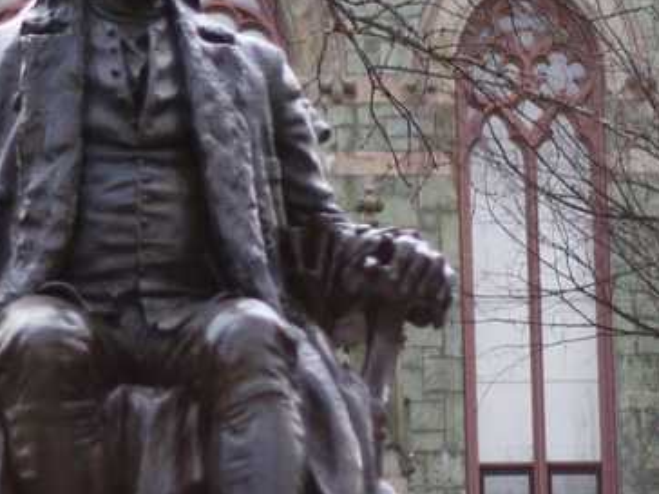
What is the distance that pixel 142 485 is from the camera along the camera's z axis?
8.01m

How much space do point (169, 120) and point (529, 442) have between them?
15392 millimetres

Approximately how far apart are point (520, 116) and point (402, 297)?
1488 cm

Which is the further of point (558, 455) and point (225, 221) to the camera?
point (558, 455)

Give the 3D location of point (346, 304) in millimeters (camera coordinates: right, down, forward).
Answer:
(39, 132, 8439)

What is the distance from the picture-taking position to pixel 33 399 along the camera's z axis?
793 centimetres

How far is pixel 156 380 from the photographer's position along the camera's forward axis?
26.9ft

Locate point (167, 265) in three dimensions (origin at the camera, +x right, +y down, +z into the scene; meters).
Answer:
(-0.37, 0.04, 8.41)

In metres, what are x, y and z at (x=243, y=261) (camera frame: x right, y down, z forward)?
(-0.19, 0.03, 8.32)

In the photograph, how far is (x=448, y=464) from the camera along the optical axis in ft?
76.7

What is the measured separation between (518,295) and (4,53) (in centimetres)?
1303

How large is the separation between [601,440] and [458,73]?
27.7ft

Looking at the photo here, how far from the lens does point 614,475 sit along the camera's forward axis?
77.3 feet

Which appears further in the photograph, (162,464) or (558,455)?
(558,455)

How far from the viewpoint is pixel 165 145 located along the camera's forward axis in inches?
335

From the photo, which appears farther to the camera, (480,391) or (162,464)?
(480,391)

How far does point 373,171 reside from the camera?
23685 mm

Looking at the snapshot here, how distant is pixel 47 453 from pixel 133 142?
35.6 inches

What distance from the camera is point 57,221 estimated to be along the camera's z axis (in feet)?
27.2

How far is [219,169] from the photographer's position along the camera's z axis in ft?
27.5

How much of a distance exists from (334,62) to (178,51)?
599 inches
